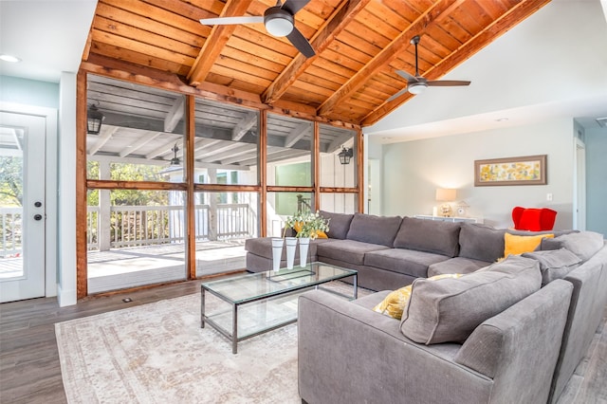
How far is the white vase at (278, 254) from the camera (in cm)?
314.1
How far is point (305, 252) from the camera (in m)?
3.385
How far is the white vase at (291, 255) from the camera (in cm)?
319.9
